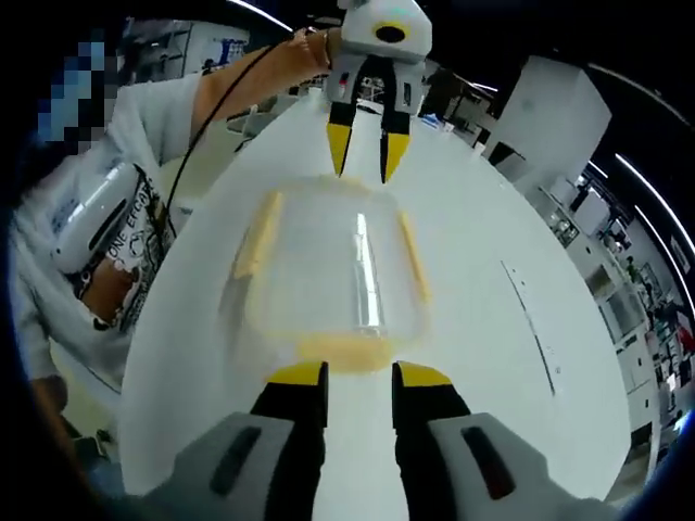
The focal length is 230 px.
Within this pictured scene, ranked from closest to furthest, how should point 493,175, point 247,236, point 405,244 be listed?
point 247,236
point 405,244
point 493,175

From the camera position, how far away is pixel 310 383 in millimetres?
83

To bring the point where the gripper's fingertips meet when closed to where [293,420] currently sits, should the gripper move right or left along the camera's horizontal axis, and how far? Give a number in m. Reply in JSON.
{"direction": "left", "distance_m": 0.033}

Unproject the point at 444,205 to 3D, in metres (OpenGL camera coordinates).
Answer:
(0.197, 0.134, -0.493)

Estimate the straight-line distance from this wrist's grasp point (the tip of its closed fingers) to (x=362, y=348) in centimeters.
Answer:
9.5

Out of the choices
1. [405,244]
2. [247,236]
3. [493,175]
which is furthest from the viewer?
[493,175]

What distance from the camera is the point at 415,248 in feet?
1.14

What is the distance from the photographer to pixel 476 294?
1.055 ft

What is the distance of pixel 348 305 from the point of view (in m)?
0.25

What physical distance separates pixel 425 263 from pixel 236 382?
0.948 feet

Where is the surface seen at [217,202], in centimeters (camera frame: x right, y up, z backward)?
(-21.6, 9.4, -29.3)

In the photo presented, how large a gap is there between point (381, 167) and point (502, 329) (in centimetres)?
28.6

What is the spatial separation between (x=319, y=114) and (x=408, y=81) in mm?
774

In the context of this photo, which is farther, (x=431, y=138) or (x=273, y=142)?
(x=431, y=138)

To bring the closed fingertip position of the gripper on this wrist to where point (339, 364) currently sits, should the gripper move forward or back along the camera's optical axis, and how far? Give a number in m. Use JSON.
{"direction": "forward", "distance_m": 0.073}

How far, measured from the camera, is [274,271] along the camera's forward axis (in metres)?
0.25

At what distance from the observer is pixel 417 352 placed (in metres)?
0.23

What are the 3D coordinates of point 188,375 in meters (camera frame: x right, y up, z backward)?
(-0.152, -0.099, -0.144)

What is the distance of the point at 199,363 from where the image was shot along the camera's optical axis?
155mm

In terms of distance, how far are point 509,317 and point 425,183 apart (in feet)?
1.25

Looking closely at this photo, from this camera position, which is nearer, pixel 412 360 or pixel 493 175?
pixel 412 360

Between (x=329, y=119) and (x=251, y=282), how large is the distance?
0.18 meters

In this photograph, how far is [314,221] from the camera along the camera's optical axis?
322 mm

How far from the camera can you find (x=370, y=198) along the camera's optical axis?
1.359 ft

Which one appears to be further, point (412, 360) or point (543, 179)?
point (543, 179)

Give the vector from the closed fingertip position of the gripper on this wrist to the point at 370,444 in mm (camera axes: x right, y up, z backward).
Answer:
(-1, -102, -27)

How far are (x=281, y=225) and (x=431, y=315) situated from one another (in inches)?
9.05
